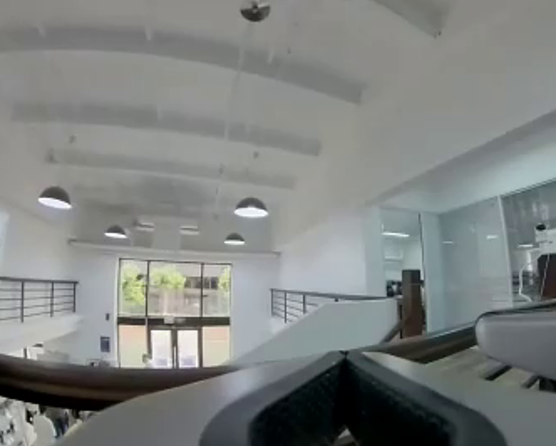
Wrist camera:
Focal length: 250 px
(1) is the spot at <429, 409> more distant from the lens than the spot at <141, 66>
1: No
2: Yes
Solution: 1
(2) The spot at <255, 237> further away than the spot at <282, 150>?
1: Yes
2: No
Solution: 1
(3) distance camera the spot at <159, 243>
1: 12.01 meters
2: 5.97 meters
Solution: 2
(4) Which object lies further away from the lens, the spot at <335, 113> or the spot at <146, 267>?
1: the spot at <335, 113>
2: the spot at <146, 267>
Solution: 2
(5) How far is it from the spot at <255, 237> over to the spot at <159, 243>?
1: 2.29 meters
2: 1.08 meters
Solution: 1
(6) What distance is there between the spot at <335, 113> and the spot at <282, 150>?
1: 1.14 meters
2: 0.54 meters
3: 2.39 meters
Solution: 1
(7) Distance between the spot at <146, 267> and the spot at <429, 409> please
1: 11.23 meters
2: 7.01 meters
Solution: 2
